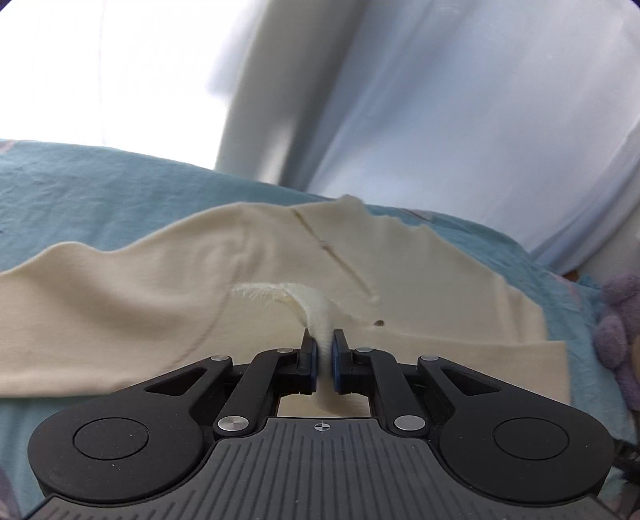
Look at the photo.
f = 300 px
spatial distance the cream knit garment seen at (x=160, y=288) to the teal bedsheet seen at (x=80, y=192)	15.4 centimeters.
range to the surface at (x=431, y=281)	31.3 centimeters.
the teal bedsheet seen at (x=80, y=192) observed depth	22.0 centimeters.
estimated 3D distance, the surface at (x=431, y=281) to the surface at (x=519, y=155)	31.0 centimeters.
distance camera to the surface at (x=503, y=247)	46.4 centimeters.
the cream knit garment seen at (x=160, y=288) distance to camera	19.5 centimeters.
camera range to the surface at (x=519, y=155)	40.3 centimeters.
measured distance the surface at (x=503, y=247) to the surface at (x=540, y=145)	19.8 centimeters.
